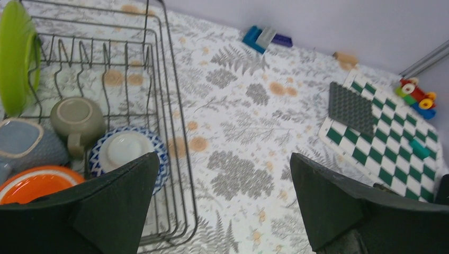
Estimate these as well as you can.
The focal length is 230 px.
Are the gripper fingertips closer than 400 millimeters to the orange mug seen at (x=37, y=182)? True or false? True.
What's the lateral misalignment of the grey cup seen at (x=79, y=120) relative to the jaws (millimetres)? Left 188 millimeters.
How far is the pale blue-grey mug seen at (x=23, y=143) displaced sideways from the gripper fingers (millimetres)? Left 204 millimeters.
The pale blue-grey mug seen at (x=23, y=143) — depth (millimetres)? 230 millimeters.
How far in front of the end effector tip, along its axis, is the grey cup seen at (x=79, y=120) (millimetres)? 115 millimeters.
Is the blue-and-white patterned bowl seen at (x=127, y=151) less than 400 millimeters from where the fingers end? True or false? True.
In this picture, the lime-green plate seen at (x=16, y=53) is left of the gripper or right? Left.
